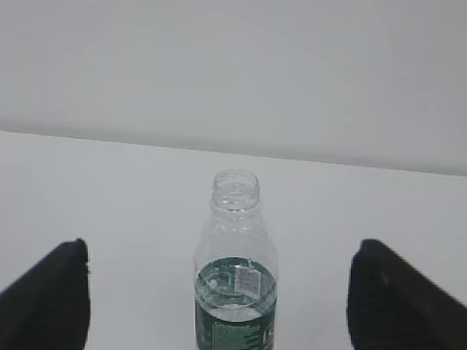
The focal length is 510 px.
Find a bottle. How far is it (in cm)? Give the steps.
Pixel: (235, 263)
Endpoints: (195, 278), (276, 276)
Size in pixels = √((276 − 195)² + (278 − 276)²) = 81 px
Actual size ≈ 5.5 cm
Depth = focal length × actual size / size in pixels = 510 × 5.5 / 81 = 34.6 cm
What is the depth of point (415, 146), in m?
0.634
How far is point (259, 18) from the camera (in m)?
0.575
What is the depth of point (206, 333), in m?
0.364
